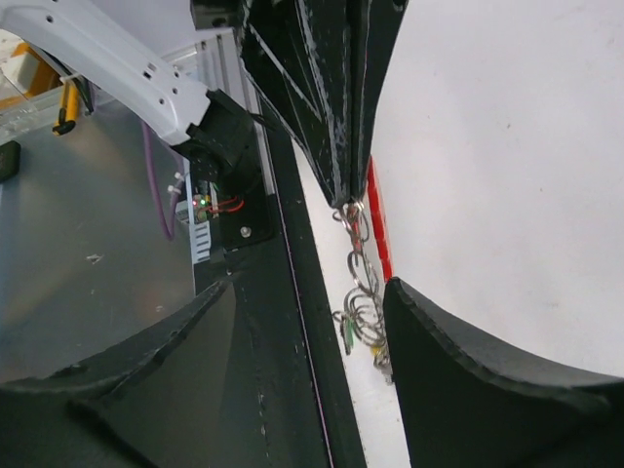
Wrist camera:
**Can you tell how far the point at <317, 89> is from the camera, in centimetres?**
15.4 cm

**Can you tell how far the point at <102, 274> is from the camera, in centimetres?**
58.7 cm

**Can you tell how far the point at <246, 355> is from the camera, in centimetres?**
48.8 cm

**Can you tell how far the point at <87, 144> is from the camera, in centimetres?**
69.9 cm

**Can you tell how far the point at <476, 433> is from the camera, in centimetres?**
6.6 cm

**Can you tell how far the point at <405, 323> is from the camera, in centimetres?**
11.5 cm

